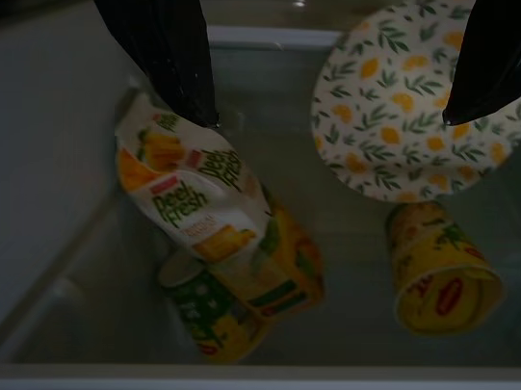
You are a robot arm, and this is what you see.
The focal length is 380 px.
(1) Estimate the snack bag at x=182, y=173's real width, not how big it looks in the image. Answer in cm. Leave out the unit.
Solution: 5.4
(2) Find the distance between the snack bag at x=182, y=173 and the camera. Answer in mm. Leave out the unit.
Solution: 186
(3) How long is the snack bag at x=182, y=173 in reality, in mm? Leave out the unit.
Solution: 148
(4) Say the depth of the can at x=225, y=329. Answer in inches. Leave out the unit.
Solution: 9.5
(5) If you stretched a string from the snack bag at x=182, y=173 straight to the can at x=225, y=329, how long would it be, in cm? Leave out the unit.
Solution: 11.6
